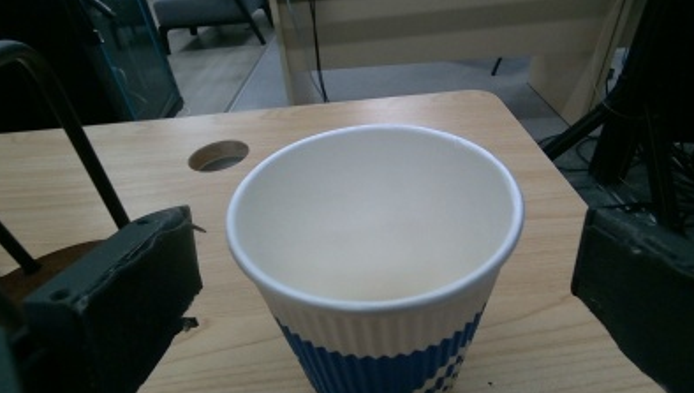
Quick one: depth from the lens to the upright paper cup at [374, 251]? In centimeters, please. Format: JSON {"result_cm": 16}
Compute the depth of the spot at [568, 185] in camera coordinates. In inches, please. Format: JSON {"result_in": 10}
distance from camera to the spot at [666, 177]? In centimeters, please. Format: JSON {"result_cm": 101}
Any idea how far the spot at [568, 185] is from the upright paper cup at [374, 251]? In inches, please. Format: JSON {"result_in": 6}
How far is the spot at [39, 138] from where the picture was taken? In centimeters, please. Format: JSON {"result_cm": 38}
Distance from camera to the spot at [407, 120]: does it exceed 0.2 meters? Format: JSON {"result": true}
